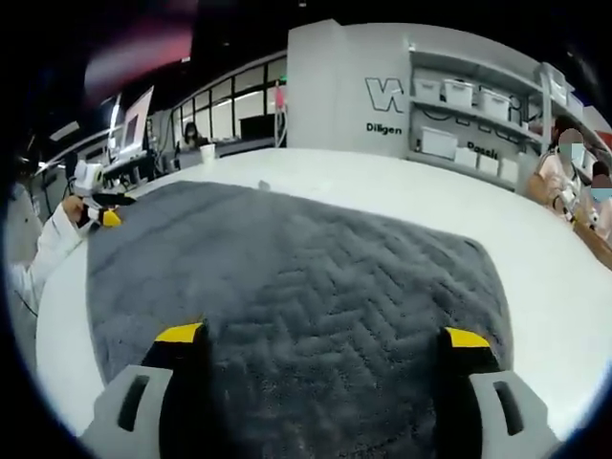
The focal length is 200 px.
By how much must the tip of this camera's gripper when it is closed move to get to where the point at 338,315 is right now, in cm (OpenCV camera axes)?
(0.3, -0.5, -0.3)

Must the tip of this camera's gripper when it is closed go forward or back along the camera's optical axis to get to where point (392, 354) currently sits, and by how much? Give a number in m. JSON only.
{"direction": "back", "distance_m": 0.030}

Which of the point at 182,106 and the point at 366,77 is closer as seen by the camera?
the point at 366,77

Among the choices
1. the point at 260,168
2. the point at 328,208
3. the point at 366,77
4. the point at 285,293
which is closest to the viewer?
the point at 285,293

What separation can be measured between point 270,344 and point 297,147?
2.983m

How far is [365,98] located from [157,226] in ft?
8.845

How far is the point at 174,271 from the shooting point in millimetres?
158

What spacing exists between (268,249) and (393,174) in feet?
1.476

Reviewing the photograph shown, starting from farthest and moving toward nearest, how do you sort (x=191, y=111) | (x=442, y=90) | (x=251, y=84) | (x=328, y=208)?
(x=191, y=111) > (x=251, y=84) > (x=442, y=90) > (x=328, y=208)

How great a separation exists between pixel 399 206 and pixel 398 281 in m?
0.187

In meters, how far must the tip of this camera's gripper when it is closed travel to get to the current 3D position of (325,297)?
0.018

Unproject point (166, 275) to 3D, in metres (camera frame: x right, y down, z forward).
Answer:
(-0.141, 0.035, 0.151)

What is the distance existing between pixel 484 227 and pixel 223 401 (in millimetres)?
378

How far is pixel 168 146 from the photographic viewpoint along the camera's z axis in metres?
5.067

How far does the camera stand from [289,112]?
2.483 m

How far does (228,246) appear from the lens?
195 millimetres

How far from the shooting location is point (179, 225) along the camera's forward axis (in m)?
0.239

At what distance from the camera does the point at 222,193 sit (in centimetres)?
34.7

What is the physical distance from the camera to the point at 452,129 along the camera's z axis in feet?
5.671

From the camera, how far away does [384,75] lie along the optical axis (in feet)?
5.913

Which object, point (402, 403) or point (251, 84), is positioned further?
point (251, 84)

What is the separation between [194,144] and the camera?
2.558 meters

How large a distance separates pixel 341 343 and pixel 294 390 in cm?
4.0

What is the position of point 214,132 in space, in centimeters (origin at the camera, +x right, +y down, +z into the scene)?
(-267.1, -277.8, 428.7)

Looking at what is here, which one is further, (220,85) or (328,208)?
(220,85)

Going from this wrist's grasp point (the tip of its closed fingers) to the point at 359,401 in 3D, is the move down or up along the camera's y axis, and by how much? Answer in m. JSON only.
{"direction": "down", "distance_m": 0.026}

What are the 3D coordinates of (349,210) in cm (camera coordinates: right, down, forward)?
(4.4, -3.7, 26.6)
